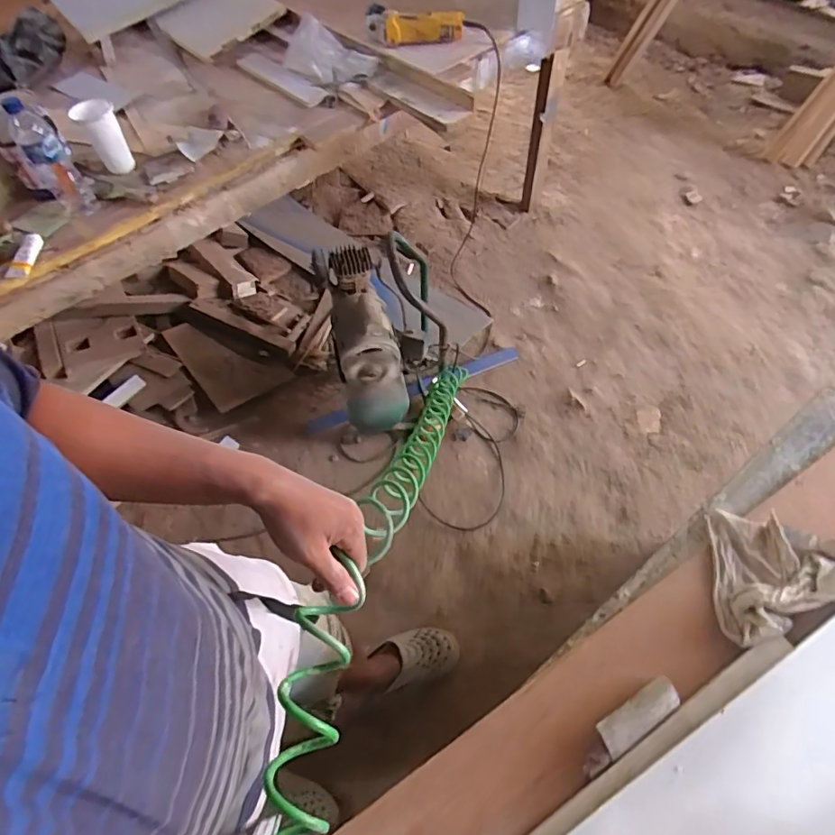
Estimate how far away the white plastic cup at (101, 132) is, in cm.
112.5
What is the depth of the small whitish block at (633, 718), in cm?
59.4
